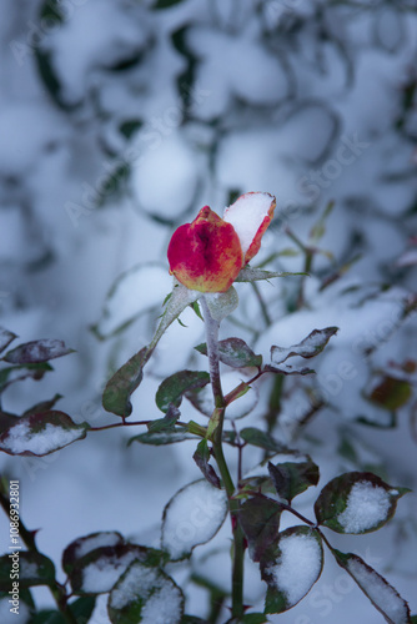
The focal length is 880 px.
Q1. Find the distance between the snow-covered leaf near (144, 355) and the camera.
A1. 0.329 m

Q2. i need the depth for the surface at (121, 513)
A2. 0.500 m

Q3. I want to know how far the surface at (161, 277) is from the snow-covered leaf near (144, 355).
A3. 0.158 m

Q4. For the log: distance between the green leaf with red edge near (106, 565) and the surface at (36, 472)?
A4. 0.170 m

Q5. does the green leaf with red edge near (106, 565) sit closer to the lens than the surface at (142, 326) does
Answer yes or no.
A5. yes

